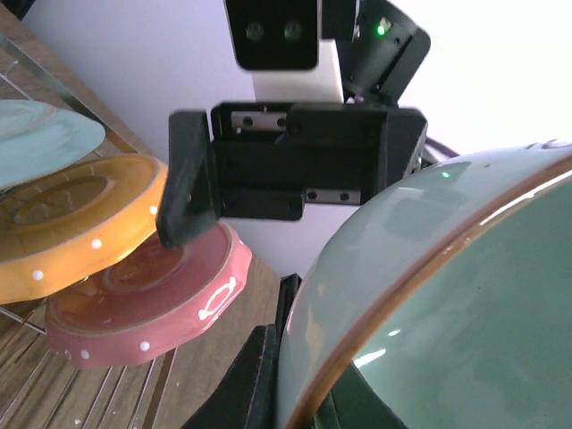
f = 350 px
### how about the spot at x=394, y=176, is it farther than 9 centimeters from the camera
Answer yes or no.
yes

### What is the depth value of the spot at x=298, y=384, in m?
0.064

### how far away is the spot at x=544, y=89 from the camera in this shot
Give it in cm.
60.7

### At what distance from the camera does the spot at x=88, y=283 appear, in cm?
31.6

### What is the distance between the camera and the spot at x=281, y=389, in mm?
70

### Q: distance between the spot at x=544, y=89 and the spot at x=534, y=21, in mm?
116

